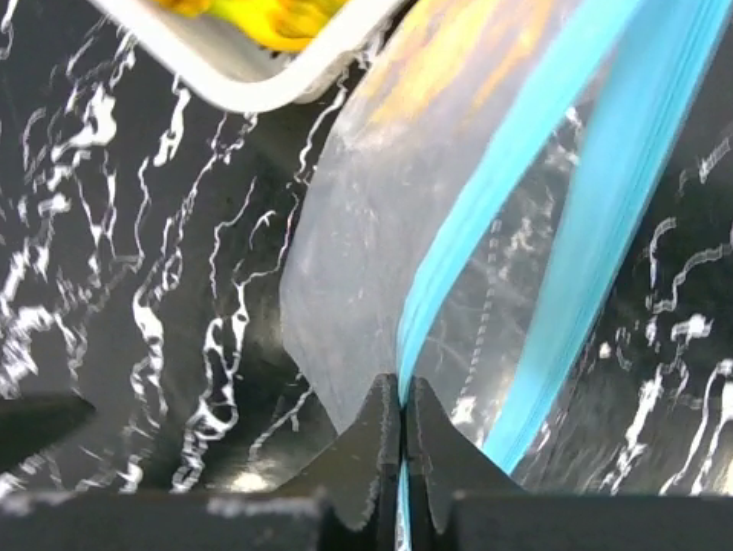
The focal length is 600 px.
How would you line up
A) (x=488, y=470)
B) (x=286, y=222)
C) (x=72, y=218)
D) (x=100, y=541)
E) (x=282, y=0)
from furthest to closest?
(x=72, y=218), (x=286, y=222), (x=282, y=0), (x=488, y=470), (x=100, y=541)

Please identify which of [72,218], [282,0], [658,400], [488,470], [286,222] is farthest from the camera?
[72,218]

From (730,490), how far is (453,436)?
0.319m

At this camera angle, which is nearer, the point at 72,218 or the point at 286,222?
the point at 286,222

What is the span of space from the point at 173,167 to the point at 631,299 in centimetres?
30.3

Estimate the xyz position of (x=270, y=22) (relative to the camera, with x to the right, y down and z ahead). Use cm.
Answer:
(-5.2, -13.8, 34.0)

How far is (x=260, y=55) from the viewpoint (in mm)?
386

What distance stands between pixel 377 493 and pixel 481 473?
0.017 m

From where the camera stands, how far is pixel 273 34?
348 millimetres

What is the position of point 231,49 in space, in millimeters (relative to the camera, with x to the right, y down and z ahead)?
(-78, -131, 364)

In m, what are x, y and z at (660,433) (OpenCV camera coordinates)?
(0.175, 0.094, 0.339)

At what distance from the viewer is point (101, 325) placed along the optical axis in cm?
40.5

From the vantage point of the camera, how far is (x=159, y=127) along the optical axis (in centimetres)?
41.2

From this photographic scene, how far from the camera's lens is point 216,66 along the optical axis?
306 millimetres

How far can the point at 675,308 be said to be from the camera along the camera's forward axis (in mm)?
345

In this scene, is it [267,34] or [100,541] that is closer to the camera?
[100,541]

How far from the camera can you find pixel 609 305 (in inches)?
13.88

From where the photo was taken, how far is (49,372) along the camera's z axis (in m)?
0.408

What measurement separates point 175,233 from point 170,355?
0.262ft

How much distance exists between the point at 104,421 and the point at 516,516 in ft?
1.364

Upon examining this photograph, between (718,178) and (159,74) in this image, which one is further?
(159,74)

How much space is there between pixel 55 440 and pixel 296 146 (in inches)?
9.16

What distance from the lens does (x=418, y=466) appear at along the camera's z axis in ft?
0.296
